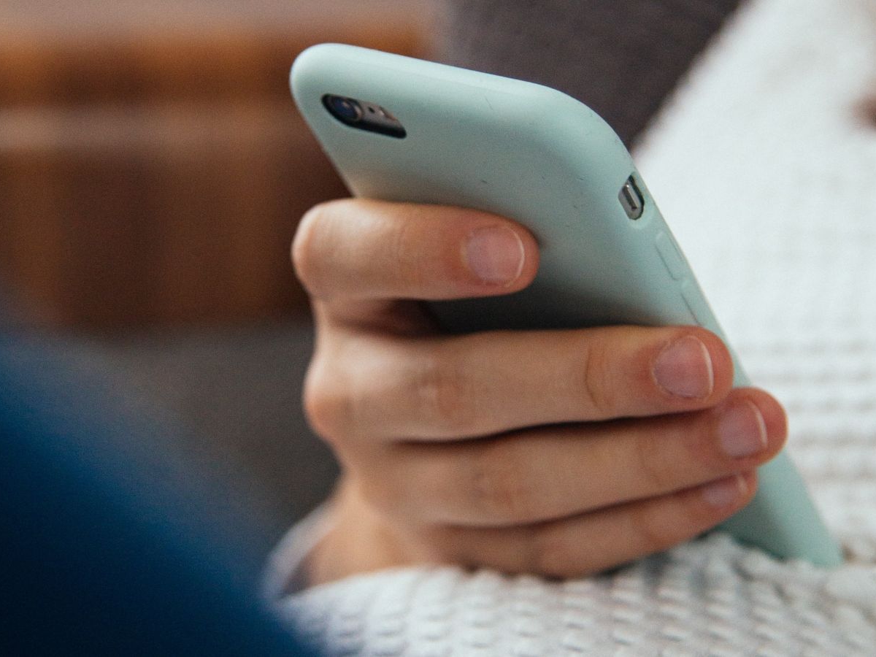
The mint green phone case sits 8.3 inches from the camera.
